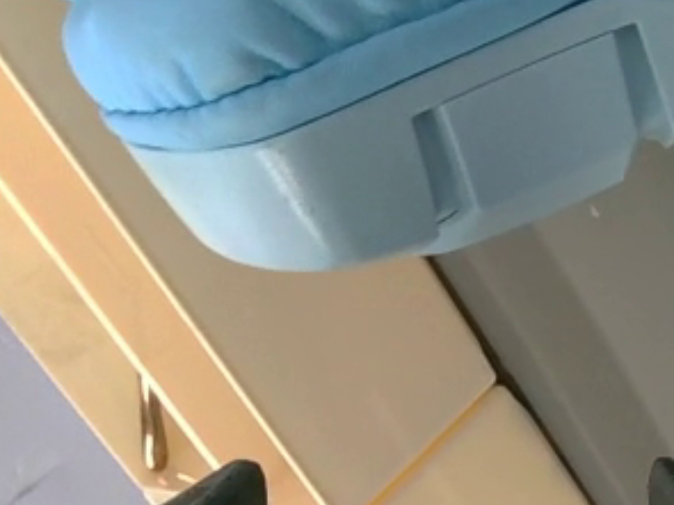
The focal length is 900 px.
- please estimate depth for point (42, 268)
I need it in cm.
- Around 44.1 cm.
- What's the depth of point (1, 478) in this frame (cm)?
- Somewhere near 90.1 cm.
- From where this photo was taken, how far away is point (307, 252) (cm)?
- Roughly 11.9 cm from the viewpoint.
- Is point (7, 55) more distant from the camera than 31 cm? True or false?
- false
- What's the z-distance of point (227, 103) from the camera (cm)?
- That's 10.8 cm.
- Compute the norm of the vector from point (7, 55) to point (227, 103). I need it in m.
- It's about 0.146 m.
